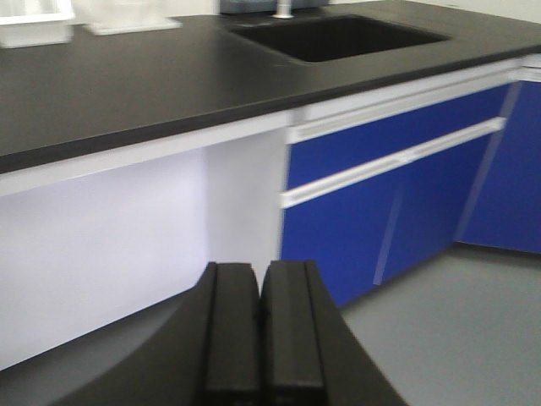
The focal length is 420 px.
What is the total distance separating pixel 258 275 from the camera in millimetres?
1016

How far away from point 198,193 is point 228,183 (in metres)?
0.157

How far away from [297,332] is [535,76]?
4.314ft

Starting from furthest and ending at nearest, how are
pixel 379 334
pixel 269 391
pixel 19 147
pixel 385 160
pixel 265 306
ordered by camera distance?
pixel 379 334 > pixel 385 160 > pixel 19 147 > pixel 265 306 > pixel 269 391

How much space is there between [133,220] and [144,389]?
103.5 cm

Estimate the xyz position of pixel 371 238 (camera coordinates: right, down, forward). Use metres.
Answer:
(0.297, 0.141, 1.101)

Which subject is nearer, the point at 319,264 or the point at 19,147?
the point at 19,147

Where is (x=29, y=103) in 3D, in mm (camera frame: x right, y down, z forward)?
(-340, -120, 624)

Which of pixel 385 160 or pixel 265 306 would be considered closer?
pixel 265 306

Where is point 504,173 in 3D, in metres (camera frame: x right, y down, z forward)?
(0.753, -0.034, 1.287)

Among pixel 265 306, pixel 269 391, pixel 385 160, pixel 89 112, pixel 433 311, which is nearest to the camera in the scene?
pixel 269 391

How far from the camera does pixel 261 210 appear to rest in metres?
0.912

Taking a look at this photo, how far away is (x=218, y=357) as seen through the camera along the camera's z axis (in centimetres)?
8.2

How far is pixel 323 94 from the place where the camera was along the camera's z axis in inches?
29.13

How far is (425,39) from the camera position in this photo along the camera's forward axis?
1155mm

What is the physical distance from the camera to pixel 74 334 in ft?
3.688

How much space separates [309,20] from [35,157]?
0.986 m

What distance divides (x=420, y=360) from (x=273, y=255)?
55.5cm

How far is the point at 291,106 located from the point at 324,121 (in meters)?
0.113

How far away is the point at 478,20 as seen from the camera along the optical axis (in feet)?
4.274

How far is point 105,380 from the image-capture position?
0.227 ft

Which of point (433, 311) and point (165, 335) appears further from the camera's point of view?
point (433, 311)

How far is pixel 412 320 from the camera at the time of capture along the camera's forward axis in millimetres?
1250
